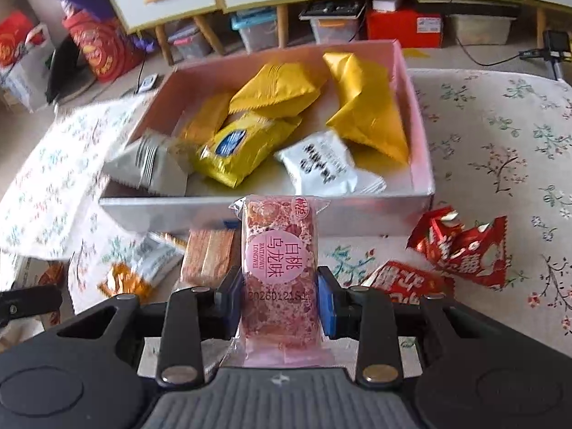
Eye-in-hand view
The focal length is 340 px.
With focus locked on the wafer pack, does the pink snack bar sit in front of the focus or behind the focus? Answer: in front of the focus
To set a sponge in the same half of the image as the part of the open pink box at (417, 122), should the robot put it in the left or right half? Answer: right
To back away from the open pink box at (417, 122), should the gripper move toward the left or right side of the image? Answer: left
